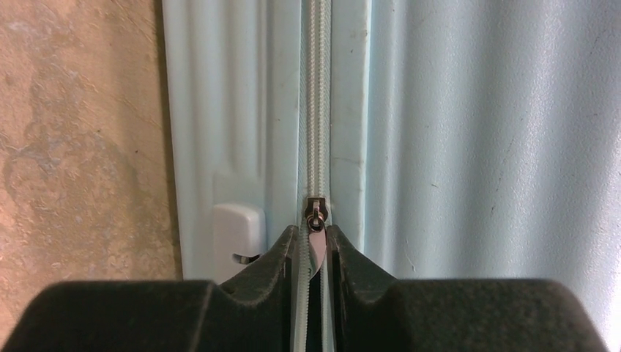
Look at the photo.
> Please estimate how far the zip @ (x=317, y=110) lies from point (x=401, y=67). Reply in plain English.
Measured point to point, the zip @ (x=317, y=110) and point (x=401, y=67) are 3.7 centimeters apart.
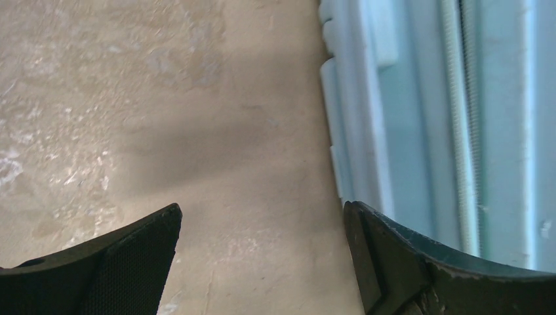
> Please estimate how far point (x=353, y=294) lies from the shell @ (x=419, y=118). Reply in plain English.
Measured point to point, point (x=353, y=294) and the shell @ (x=419, y=118) are 19.3 centimeters apart.
